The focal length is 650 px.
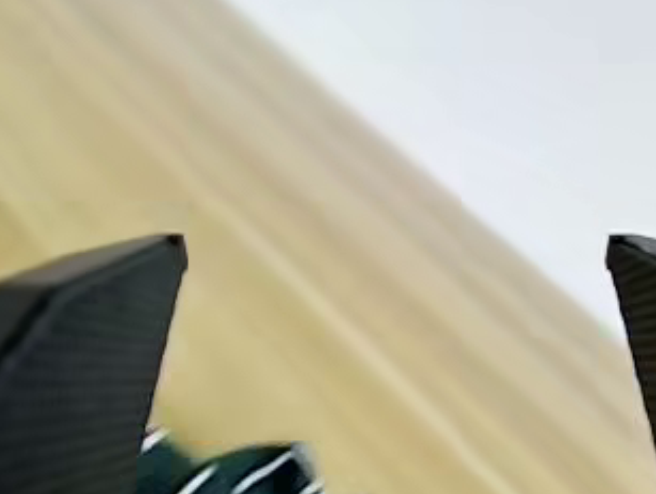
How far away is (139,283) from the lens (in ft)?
0.277

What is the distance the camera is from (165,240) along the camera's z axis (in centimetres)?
9.4

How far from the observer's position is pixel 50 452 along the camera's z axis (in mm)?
67

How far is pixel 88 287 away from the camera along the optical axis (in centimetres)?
7.2

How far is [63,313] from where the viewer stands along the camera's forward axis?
68 mm
